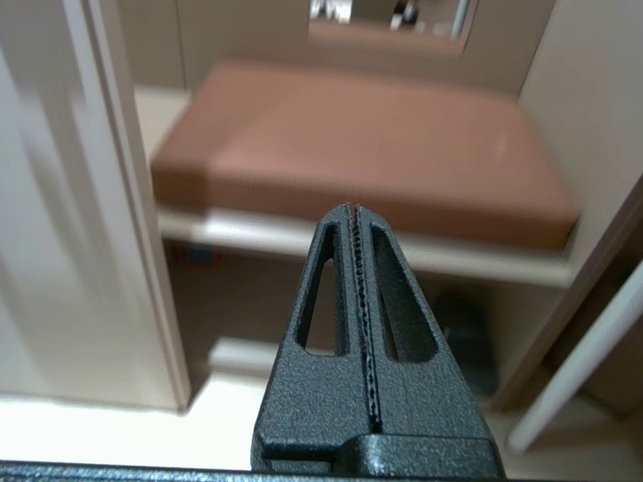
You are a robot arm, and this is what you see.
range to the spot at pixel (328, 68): 105 cm.
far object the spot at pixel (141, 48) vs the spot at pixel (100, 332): The spot at pixel (141, 48).
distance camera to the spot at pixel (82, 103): 50 cm.
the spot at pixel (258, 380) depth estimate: 101 cm.
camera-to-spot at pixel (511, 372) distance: 91 cm.
